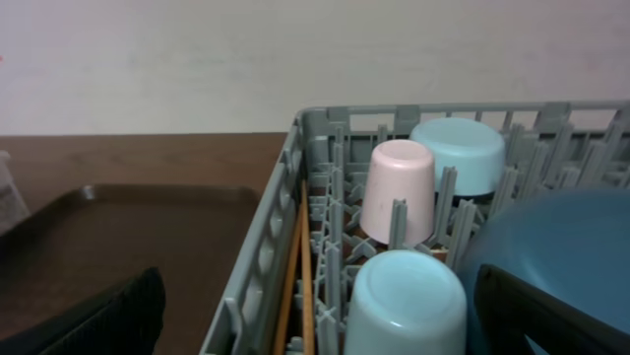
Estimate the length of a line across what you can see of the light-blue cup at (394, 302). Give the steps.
Physical span ≈ 5.7 cm
Endpoints: (350, 302), (466, 302)
Apparent span = 466 − 350 = 116 px
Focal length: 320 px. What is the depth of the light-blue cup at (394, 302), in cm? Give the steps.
Depth = focal length × physical span ÷ apparent span = 320 × 5.7 ÷ 116 = 15.7 cm
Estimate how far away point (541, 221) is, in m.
0.206
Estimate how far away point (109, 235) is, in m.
0.384
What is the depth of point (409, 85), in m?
0.557
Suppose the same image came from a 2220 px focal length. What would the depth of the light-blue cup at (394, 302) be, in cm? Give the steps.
Depth = focal length × physical span ÷ apparent span = 2220 × 5.7 ÷ 116 = 109.1 cm
